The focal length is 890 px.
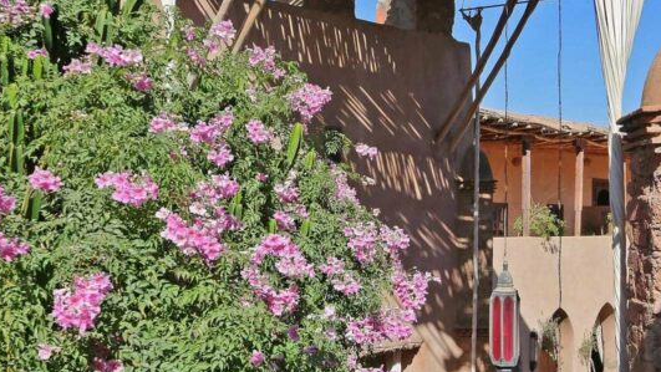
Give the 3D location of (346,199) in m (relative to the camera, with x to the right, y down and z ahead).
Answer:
(0.09, 0.08, 4.99)

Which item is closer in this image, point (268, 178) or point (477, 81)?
point (268, 178)

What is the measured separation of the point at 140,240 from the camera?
3.86m

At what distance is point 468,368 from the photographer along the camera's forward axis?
10.2m

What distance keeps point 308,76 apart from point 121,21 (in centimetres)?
338

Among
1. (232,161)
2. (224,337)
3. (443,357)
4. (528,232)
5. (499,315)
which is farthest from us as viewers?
(528,232)

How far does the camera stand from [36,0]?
208 inches

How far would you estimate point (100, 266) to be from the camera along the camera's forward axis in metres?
3.76

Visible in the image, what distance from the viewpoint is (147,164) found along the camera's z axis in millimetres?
4042

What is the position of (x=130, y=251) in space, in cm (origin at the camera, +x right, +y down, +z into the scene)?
(-85, 28, 375)

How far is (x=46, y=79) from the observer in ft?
15.4

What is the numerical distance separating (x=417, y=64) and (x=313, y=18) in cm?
168

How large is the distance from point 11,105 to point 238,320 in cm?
170

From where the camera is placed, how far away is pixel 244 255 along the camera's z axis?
4.00 metres

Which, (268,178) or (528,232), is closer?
(268,178)

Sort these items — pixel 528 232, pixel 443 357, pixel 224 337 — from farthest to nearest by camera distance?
pixel 528 232 > pixel 443 357 > pixel 224 337

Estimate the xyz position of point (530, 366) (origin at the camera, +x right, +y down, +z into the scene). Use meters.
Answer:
(3.91, 3.53, 17.42)

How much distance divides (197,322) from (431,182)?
637 cm

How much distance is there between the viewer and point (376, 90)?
9.22m

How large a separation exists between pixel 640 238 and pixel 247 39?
14.5 ft

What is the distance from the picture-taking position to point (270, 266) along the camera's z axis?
4167 millimetres

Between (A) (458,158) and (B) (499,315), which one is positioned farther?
(A) (458,158)

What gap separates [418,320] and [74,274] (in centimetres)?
634
